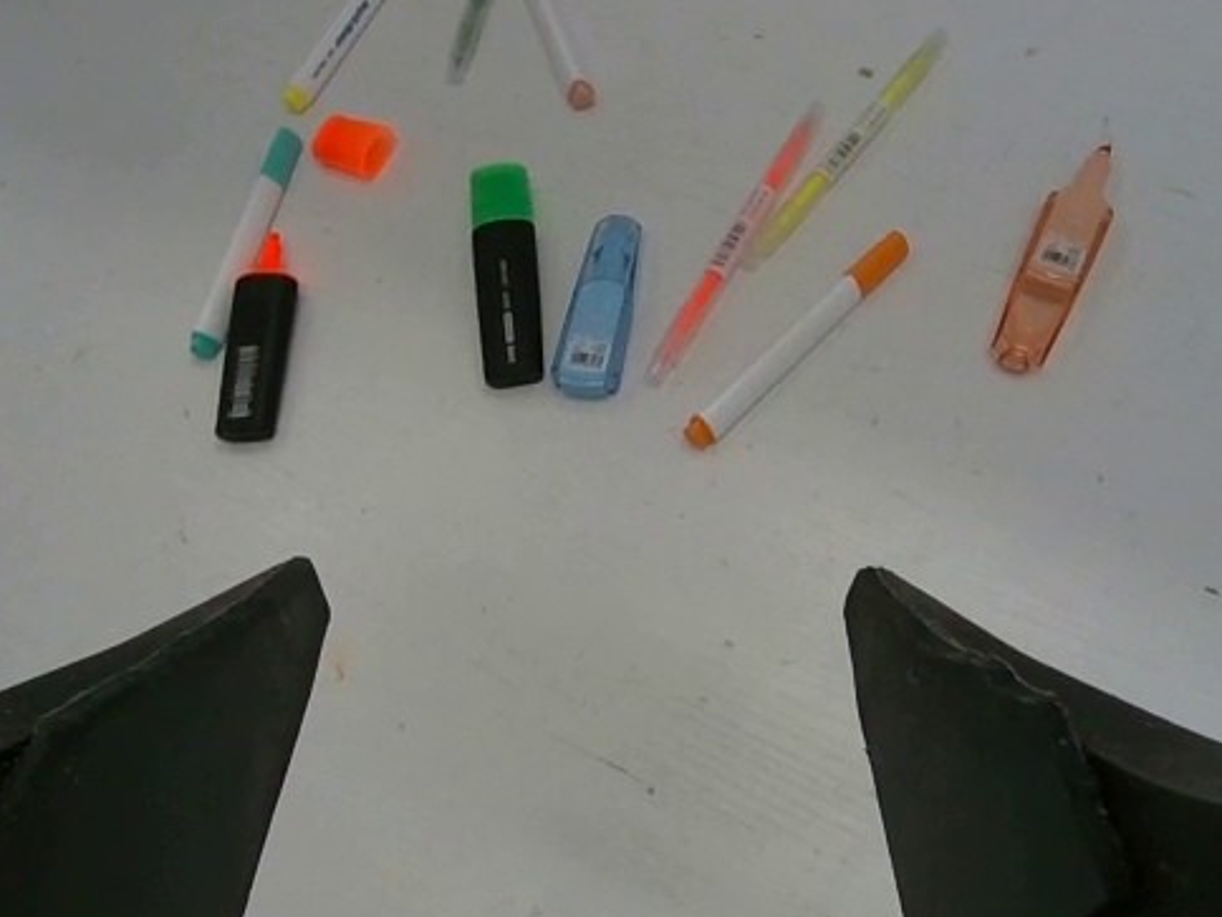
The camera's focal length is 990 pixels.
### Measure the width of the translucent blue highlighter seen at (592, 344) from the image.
25 millimetres.

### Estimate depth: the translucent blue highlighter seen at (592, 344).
389 millimetres.

